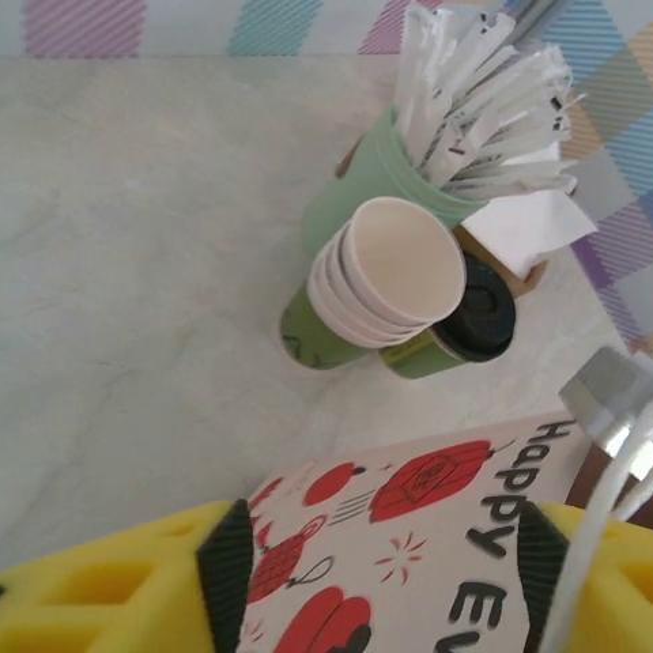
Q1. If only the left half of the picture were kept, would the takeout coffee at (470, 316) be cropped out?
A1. Yes.

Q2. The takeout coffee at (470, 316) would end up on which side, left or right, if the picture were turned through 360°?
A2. Right.

